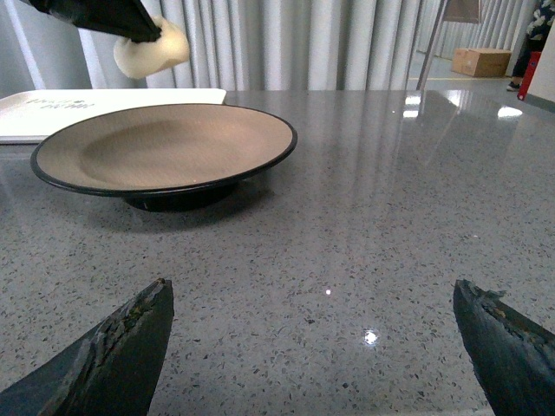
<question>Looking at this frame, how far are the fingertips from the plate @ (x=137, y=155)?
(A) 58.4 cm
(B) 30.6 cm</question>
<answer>B</answer>
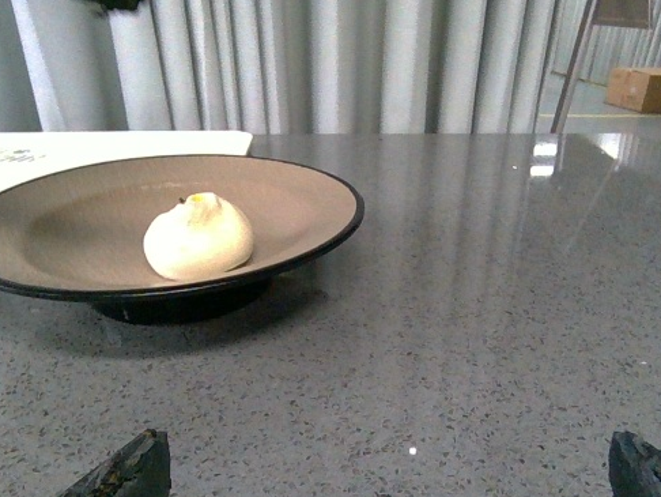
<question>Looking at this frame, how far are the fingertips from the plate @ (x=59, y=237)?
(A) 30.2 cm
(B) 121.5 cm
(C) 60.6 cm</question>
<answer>A</answer>
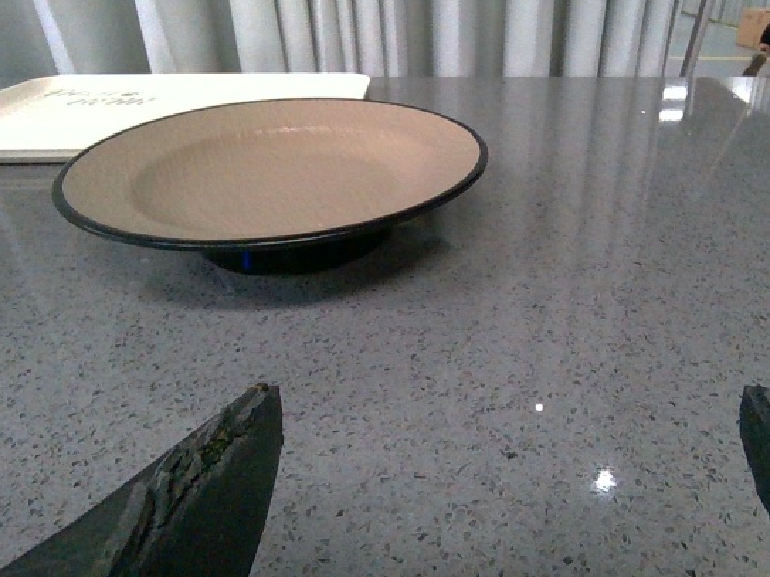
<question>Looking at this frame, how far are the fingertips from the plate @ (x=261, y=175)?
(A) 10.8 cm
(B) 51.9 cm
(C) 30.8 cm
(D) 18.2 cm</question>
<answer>C</answer>
